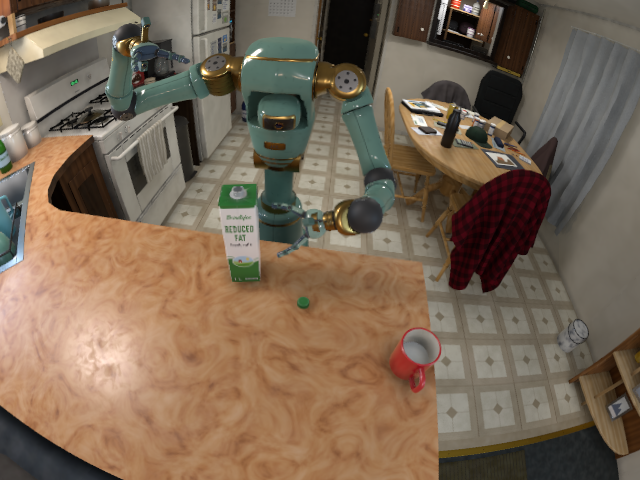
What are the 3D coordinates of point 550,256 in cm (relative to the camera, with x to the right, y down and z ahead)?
(212.9, 15.2, 225.5)

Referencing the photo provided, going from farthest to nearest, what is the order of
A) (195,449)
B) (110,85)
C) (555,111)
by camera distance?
(555,111) > (110,85) > (195,449)

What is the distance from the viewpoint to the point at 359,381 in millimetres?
535

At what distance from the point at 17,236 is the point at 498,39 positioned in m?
4.22

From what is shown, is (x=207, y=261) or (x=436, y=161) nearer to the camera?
(x=207, y=261)

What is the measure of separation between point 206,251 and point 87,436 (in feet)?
1.69

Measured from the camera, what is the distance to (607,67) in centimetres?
131.7

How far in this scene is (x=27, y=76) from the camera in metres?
0.96

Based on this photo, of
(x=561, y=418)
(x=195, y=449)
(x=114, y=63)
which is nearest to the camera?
(x=195, y=449)

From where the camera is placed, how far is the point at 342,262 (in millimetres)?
748

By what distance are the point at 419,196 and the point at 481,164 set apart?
2.577 ft

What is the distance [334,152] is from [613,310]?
2.88 m

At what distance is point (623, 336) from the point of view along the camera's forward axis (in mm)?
1263

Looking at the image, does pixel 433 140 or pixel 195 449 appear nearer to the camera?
pixel 195 449

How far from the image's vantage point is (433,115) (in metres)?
2.11

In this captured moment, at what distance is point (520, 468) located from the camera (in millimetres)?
1037

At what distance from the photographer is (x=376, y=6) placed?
340.7cm

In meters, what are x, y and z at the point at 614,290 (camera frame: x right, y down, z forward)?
(2.109, 0.362, 1.436)

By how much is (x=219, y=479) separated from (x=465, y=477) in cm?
133.2

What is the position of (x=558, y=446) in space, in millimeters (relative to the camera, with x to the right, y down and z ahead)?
(1392, 1205, 1094)

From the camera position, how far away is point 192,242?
2.434 feet

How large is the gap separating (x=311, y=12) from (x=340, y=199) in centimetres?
212.8

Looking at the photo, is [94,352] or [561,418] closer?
[94,352]
